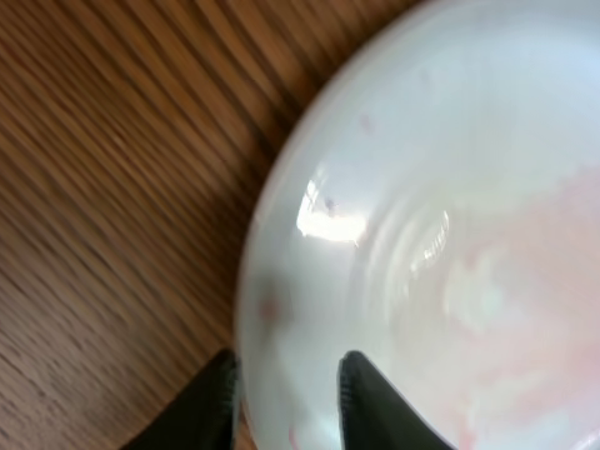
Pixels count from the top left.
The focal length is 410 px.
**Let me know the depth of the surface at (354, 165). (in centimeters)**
About 11.1 cm from the camera.

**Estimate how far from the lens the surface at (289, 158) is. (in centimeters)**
Roughly 11.0 cm.

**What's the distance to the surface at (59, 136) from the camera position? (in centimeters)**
About 10.3 cm from the camera.

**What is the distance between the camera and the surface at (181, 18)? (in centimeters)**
It's 10.4 cm away.

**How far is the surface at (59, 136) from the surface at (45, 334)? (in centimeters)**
Roughly 5.6 cm.

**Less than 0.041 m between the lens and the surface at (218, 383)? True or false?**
false

